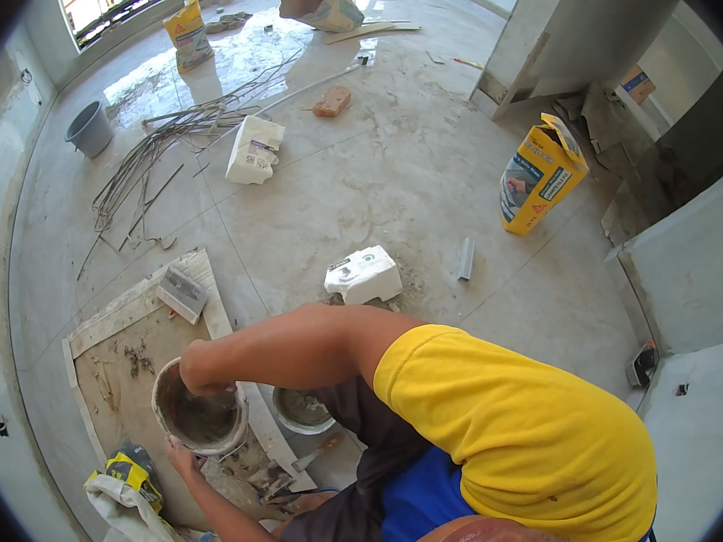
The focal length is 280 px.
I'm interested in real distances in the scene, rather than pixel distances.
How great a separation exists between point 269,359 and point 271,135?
0.891 m

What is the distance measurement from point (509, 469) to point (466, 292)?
2.641 feet

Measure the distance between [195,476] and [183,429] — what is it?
11.12 inches

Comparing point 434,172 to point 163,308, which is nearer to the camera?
point 163,308

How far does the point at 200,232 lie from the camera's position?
0.848 m

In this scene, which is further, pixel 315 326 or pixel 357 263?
pixel 357 263

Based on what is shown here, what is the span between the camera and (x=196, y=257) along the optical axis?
77.0cm

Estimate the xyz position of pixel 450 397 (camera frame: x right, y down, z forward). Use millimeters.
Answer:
(61, 88, 173)

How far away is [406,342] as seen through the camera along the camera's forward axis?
226mm

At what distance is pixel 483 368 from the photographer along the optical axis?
0.579 feet

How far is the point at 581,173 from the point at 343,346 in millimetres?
875

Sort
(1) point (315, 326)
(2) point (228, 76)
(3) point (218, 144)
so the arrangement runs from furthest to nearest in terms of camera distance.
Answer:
(2) point (228, 76) > (3) point (218, 144) > (1) point (315, 326)

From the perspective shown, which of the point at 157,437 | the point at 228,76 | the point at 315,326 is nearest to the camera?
the point at 315,326

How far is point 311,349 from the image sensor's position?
0.853ft

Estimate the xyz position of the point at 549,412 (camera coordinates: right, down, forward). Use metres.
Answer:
(0.105, 0.080, 0.114)

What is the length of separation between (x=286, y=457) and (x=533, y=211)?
3.623 ft

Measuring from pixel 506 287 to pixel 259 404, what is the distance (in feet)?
2.890

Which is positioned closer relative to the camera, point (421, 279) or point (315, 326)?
point (315, 326)

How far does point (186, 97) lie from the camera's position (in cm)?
105.6

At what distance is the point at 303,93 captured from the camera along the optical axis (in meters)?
1.105

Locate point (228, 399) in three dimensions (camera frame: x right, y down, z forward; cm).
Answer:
(-31.4, 30.3, 55.2)

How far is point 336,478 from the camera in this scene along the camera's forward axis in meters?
0.671

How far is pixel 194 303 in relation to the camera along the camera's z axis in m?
0.707
